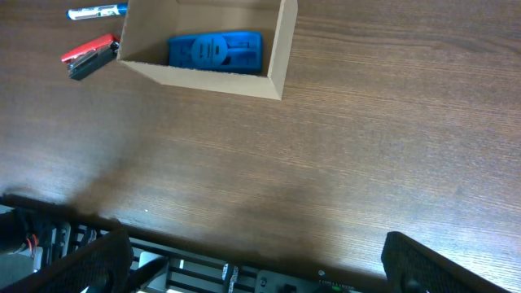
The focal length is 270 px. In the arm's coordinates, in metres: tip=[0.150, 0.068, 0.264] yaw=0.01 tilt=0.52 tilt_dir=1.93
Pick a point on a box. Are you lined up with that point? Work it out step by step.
Box: at (159, 19)
Where the gripper would land: (297, 181)
Offset right in the picture ≈ -0.190 m
Offset up in the picture ≈ 0.228 m
Picture right, in the arm's axes = (cos(yaw), sin(yaw)) = (cos(0.01), sin(0.01)) = (1.000, 0.010)
Picture up, in the arm's axes = (-sin(yaw), cos(yaw)) = (-0.010, 1.000)
Move = offset right × picture right + offset up × picture up = -0.190 × (1.000, 0.010) + 0.228 × (-0.010, 1.000) = (-0.192, 0.226) m
Target = tip + move = (0.150, 0.068) + (-0.192, 0.226) = (-0.042, 0.294) m
Length of the move = √((-0.192)² + 0.226²) = 0.297 m
Lined up (within 0.02 m)? 0.297 ≥ 0.02, so no
